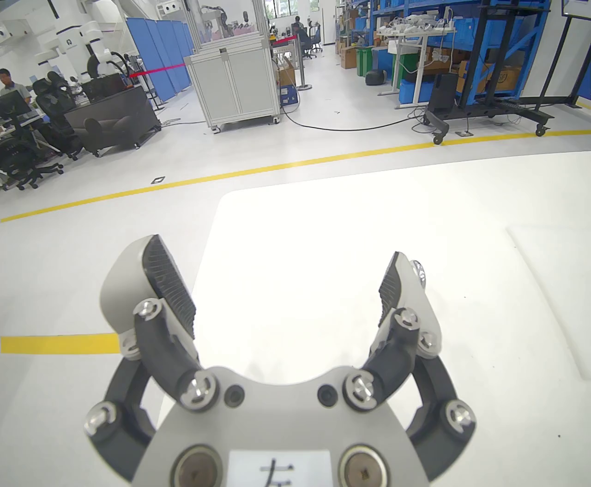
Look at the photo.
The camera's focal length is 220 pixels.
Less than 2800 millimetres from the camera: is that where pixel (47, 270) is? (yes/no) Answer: Yes
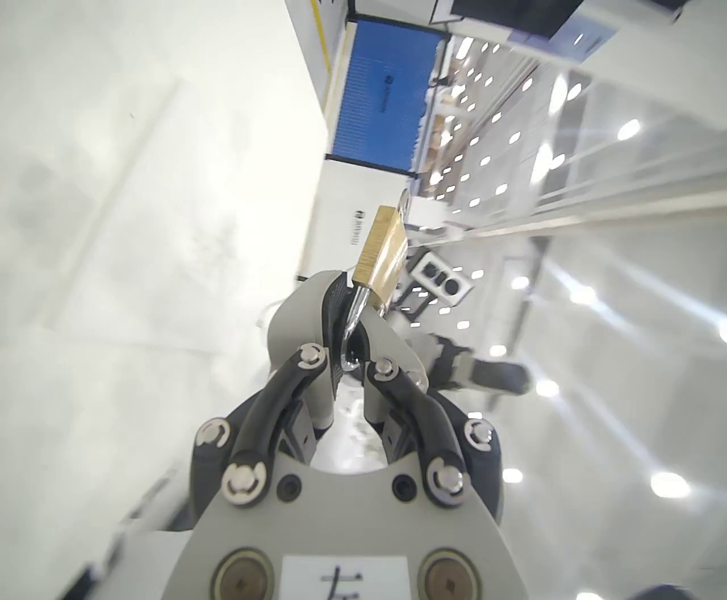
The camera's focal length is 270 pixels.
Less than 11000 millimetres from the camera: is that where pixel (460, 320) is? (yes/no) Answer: Yes
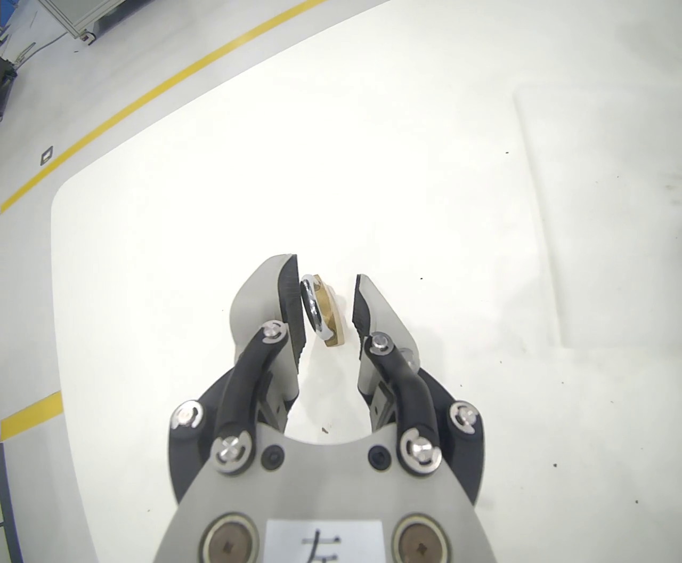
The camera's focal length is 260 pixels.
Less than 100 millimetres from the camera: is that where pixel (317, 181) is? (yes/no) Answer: No
